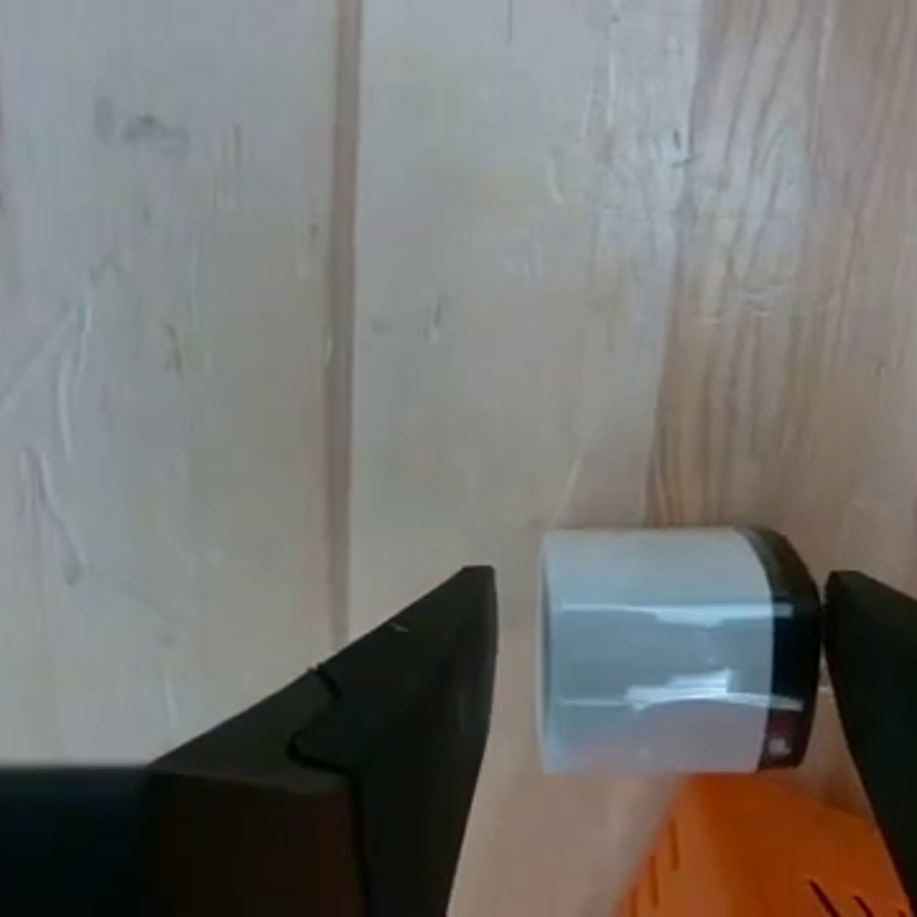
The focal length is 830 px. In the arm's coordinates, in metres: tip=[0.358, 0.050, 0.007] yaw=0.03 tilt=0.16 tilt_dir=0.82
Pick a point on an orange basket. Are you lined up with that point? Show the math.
Orange basket: pixel (762, 854)
Going straight down, the gripper lands at: (665, 601)
Gap right in the picture ≈ 0.016 m
Gap up in the picture ≈ -0.040 m
Picture right, in the arm's axes = (cos(yaw), sin(yaw)) = (cos(0.03), sin(0.03)) = (1.000, 0.030)
Picture up, in the arm's axes = (-sin(yaw), cos(yaw)) = (-0.030, 1.000)
Move = gap right × picture right + gap up × picture up = 0.016 × (1.000, 0.030) + (-0.040) × (-0.030, 1.000) = (0.017, -0.040) m
Target = tip + move = (0.358, 0.050) + (0.017, -0.040) = (0.375, 0.010) m
Distance to move = √(0.017² + (-0.040)²) = 0.043 m
Lined up (within 0.02 m)? 0.043 ≥ 0.02, so no
